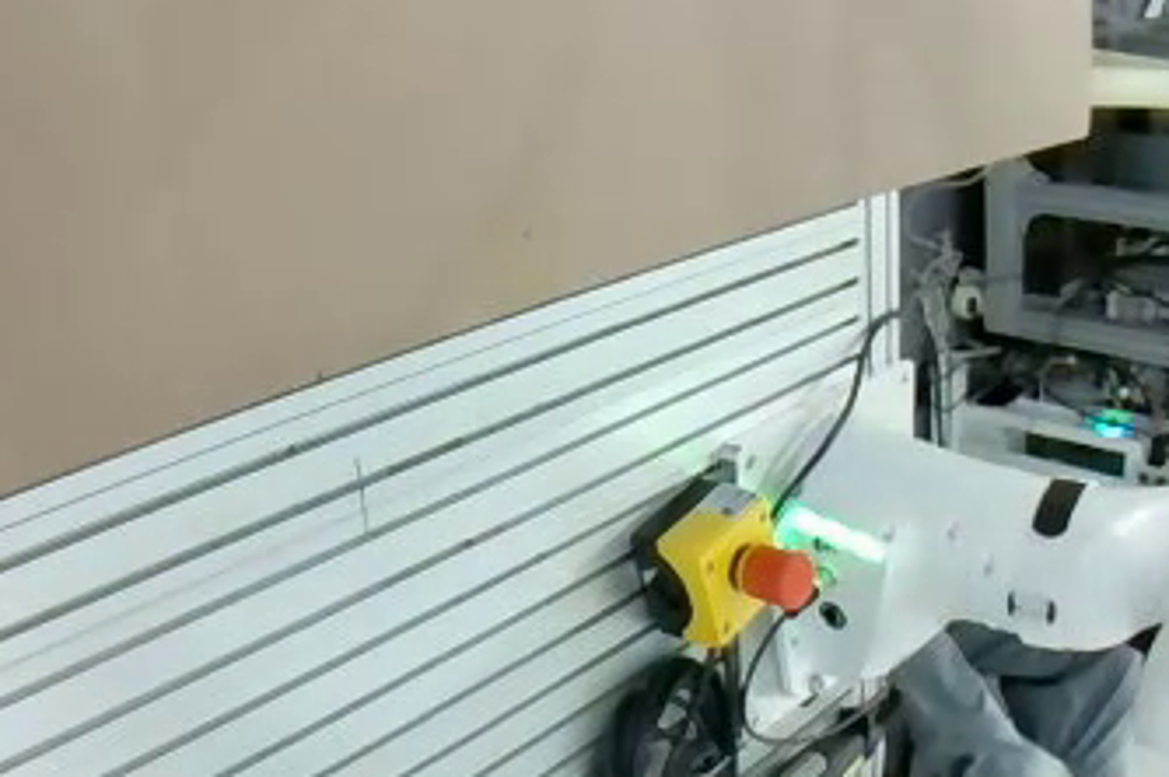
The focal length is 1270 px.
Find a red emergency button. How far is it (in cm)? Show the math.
Position in the image: (778, 579)
Endpoints: (736, 558), (814, 590)
Size in pixels = √((814 − 736)² + (590 − 558)²) = 84 px
Physical size ≈ 5.3 cm
Depth = focal length × physical size ÷ size in pixels = 1270 × 5.3 ÷ 84 = 80.1 cm
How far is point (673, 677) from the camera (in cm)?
84.3
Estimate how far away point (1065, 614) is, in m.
0.759
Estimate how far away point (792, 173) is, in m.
0.601
